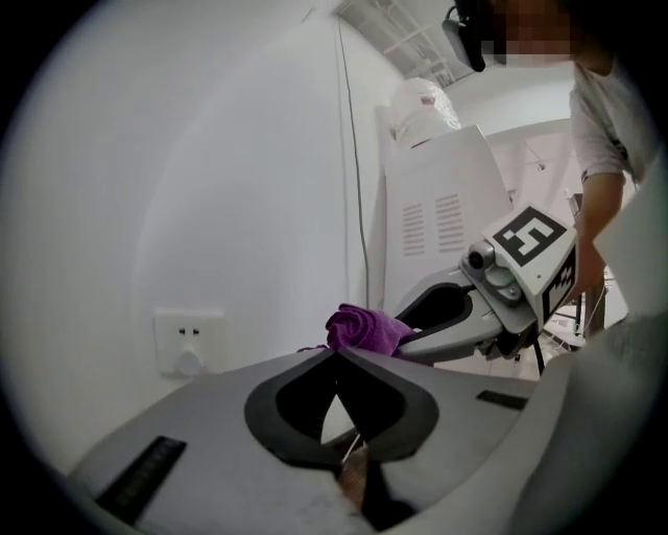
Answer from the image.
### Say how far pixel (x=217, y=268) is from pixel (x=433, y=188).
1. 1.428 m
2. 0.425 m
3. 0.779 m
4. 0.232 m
2

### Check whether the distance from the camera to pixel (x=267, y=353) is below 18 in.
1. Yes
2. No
1

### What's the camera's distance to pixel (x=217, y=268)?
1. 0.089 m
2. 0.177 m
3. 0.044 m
2

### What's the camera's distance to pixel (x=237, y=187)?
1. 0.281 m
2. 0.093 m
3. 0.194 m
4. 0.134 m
3

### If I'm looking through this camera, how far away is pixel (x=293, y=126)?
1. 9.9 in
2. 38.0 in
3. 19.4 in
1

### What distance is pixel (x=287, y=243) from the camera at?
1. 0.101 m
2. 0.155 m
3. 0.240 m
3

